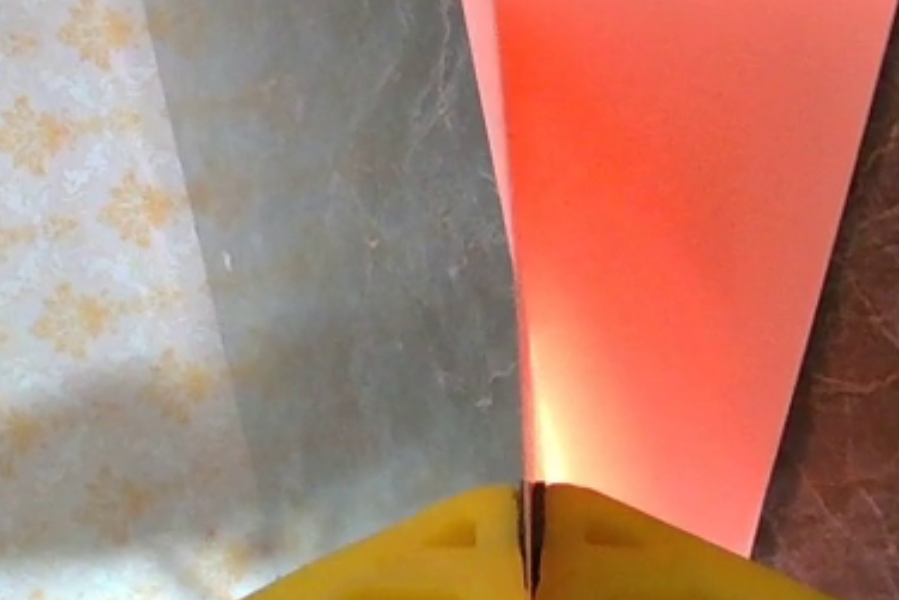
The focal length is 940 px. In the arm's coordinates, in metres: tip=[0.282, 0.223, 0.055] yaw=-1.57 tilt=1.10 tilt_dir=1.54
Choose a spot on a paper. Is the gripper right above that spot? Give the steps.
Paper: at (677, 84)
Going straight down, the gripper lands at: (845, 418)
Offset right in the image ≈ -0.027 m
Offset up in the image ≈ 0.034 m
Image right, in the arm's axes = (cos(yaw), sin(yaw)) = (cos(-1.57), sin(-1.57)) = (0.001, -1.000)
Image up, in the arm's axes = (-sin(yaw), cos(yaw)) = (1.000, 0.001)
Move = offset right × image right + offset up × image up = -0.027 × (0.001, -1.000) + 0.034 × (1.000, 0.001) = (0.034, 0.027) m
Goal = tip + move = (0.282, 0.223) + (0.034, 0.027) = (0.316, 0.250) m
Length of the move = √(0.034² + 0.027²) = 0.043 m
Lined up (within 0.02 m)? 0.043 ≥ 0.02, so no
